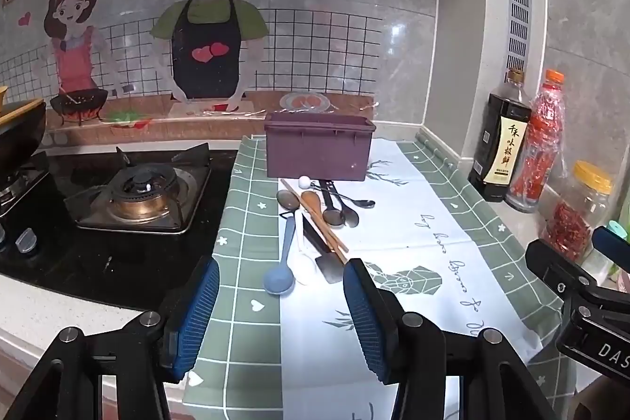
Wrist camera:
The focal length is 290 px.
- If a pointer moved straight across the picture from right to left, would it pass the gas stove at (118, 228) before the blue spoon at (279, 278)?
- no
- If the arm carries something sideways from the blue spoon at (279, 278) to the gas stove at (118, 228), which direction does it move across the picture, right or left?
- left
